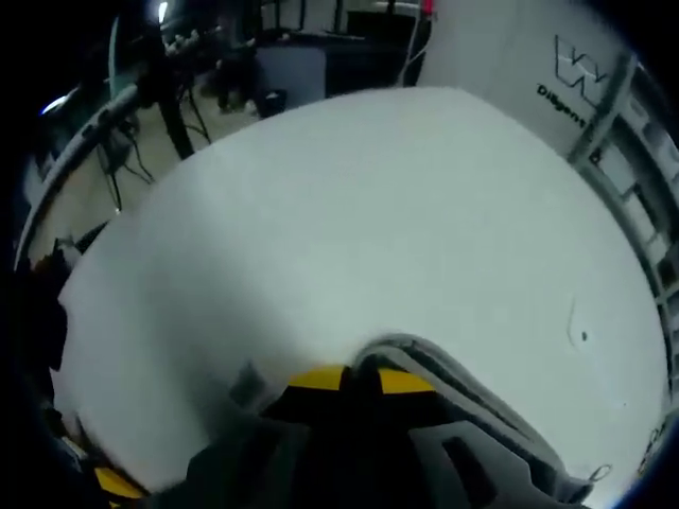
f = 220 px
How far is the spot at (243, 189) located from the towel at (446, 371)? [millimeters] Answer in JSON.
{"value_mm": 221}
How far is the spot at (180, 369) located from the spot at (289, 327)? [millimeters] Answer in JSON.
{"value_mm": 89}
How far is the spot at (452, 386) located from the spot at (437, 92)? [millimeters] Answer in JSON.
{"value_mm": 629}
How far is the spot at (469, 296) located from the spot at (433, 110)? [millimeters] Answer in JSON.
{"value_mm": 373}
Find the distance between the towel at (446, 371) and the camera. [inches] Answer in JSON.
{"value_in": 4.4}
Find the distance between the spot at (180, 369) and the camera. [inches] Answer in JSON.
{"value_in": 4.2}
